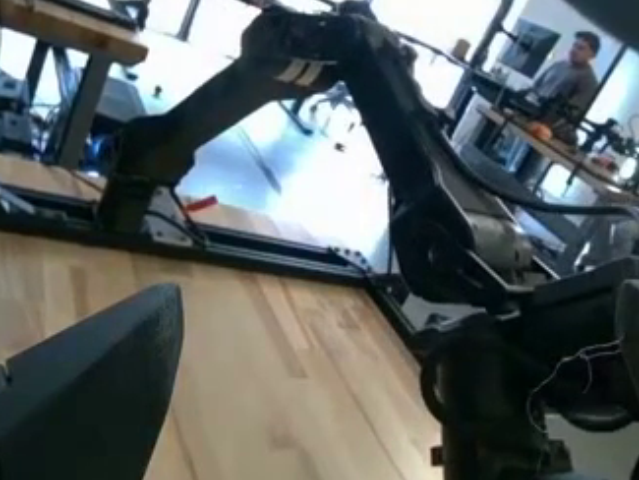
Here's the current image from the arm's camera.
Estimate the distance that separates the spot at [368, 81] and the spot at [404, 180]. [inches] 3
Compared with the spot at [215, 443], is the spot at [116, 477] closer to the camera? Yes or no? yes
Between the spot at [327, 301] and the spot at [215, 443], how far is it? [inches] 13
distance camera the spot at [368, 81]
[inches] 17
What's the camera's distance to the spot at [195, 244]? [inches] 32
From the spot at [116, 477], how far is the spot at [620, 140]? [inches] 172
